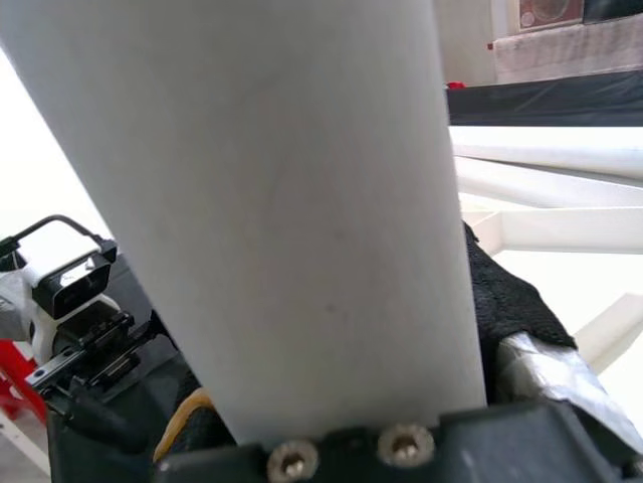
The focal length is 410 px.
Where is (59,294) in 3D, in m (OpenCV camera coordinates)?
(-0.162, 0.035, 0.250)

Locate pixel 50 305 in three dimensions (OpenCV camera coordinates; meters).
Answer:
(-0.169, 0.042, 0.252)

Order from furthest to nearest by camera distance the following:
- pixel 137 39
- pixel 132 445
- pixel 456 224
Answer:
1. pixel 132 445
2. pixel 456 224
3. pixel 137 39

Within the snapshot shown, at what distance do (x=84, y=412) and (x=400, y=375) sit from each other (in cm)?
26.0

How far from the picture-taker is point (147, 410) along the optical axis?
0.27 m

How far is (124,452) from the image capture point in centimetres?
24.3

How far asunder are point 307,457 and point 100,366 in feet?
0.87

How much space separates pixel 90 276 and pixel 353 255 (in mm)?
264

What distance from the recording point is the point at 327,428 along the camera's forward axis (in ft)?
0.21

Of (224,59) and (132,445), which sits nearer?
(224,59)

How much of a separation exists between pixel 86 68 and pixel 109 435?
265 mm

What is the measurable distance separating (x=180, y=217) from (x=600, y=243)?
39.7cm

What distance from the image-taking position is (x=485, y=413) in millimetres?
61

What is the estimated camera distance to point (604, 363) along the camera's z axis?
10.17 inches

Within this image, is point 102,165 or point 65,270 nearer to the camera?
point 102,165

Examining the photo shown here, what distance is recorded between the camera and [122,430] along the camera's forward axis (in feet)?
0.81

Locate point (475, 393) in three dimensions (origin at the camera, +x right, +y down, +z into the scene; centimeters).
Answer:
(2.6, 2.7, 7.0)

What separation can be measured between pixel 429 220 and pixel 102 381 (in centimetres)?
28.5

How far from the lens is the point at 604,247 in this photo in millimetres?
349

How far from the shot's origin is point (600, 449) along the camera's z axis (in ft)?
0.20

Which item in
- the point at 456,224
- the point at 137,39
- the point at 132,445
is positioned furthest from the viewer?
the point at 132,445

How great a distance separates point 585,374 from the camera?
69mm
